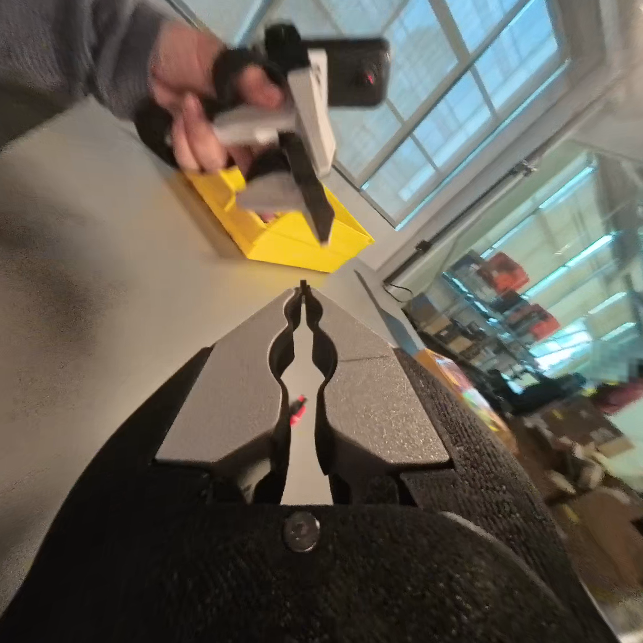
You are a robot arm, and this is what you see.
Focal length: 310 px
(1) the spot at pixel x=425, y=17 vs the grey sleeve at x=37, y=30, which is further away
A) the grey sleeve at x=37, y=30
B) the spot at pixel x=425, y=17
Solution: B
(2) the spot at pixel x=604, y=133 vs the spot at pixel x=569, y=541, which is further away
A) the spot at pixel x=604, y=133
B) the spot at pixel x=569, y=541
Solution: A
(3) the spot at pixel x=362, y=219 vs the spot at pixel x=126, y=483, which is further away
A) the spot at pixel x=362, y=219
B) the spot at pixel x=126, y=483
Solution: A
